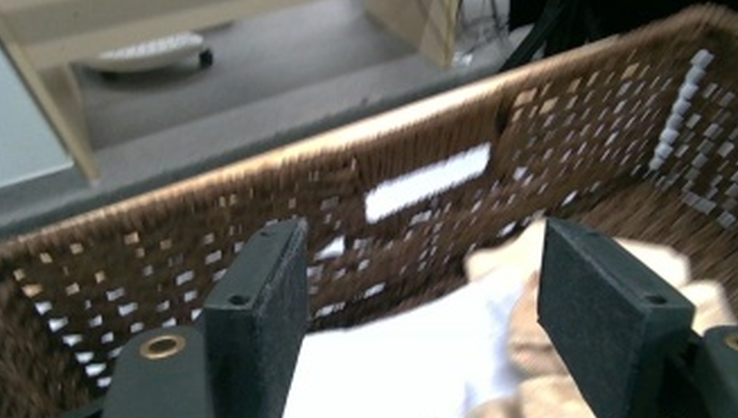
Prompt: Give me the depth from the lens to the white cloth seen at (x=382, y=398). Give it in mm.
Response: Roughly 222 millimeters.

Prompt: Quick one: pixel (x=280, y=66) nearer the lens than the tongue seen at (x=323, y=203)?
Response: No tongue in this image.

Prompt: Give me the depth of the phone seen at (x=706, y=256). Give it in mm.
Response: No phone visible.

